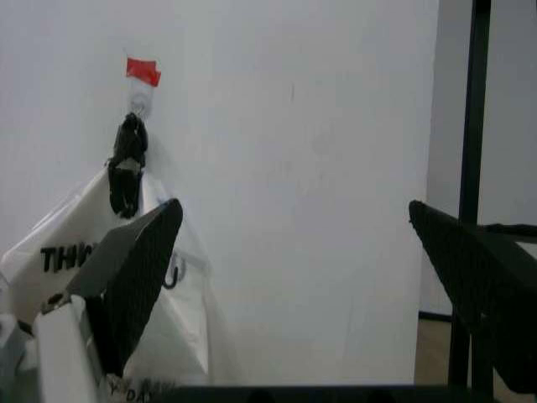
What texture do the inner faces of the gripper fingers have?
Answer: They have a fine, bumpy, grid-like texture.
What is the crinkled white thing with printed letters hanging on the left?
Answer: A plastic bag
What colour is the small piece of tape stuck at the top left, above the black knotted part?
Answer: The piece of tape is red.
